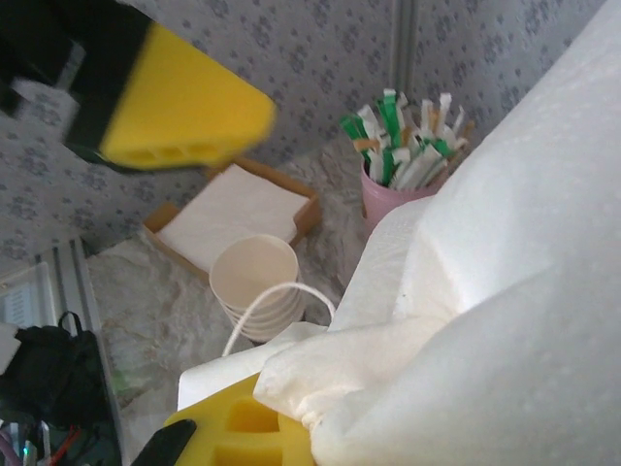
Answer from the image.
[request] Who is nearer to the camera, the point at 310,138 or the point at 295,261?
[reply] The point at 295,261.
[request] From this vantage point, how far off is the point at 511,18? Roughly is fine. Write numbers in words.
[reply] Fifty-eight centimetres.
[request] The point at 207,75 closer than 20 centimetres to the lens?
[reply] Yes.
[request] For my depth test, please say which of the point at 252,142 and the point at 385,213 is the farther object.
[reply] The point at 385,213.
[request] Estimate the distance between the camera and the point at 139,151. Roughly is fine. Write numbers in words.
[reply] Fourteen centimetres.
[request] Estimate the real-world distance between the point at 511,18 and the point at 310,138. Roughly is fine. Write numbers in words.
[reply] Forty-two centimetres.
